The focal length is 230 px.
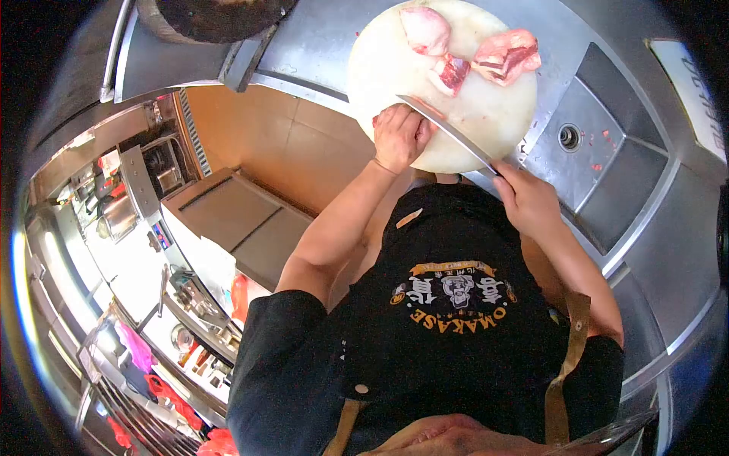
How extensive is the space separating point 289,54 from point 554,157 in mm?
902

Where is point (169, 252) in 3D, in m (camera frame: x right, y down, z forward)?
(-2.295, 0.159, 1.776)

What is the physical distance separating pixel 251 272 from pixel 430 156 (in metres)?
1.249

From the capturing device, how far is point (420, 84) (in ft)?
1.299

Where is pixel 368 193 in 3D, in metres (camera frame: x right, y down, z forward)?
(-0.018, -0.076, 0.398)

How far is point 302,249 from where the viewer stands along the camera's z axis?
1.166ft

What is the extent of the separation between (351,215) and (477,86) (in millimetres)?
357

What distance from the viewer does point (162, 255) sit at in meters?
1.801

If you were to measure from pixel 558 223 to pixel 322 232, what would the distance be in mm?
362

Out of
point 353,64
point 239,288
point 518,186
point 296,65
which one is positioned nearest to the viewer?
point 518,186

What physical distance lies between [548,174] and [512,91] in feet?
1.567

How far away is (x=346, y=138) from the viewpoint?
127.6 cm

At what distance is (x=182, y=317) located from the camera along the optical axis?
80.2 centimetres

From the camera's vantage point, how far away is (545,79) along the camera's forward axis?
1.056 ft

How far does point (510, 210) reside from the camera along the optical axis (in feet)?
0.990

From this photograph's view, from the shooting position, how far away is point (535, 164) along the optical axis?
2.193 ft

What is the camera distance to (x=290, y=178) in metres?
1.564

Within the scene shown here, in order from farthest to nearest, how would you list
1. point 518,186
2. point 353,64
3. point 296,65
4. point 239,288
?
point 239,288 > point 296,65 > point 353,64 > point 518,186

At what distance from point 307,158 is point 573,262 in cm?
151.7

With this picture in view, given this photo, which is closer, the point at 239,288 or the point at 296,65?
the point at 296,65

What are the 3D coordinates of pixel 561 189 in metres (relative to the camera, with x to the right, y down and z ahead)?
(0.690, -0.183, 0.671)

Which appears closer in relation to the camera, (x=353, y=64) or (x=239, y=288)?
(x=353, y=64)
